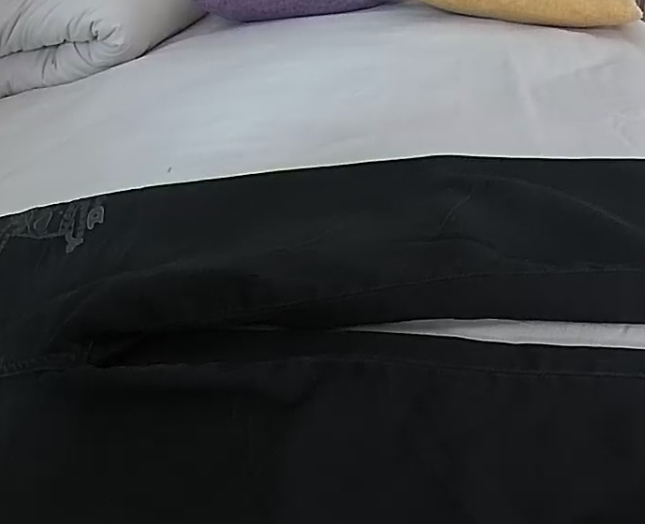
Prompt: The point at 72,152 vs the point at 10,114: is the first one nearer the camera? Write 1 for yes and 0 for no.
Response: 1

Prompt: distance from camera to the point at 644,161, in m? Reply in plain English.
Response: About 0.407 m.

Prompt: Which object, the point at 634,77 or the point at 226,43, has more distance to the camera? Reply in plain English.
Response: My answer is the point at 226,43.

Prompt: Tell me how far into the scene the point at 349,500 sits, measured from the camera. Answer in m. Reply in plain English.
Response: It's about 0.206 m away.

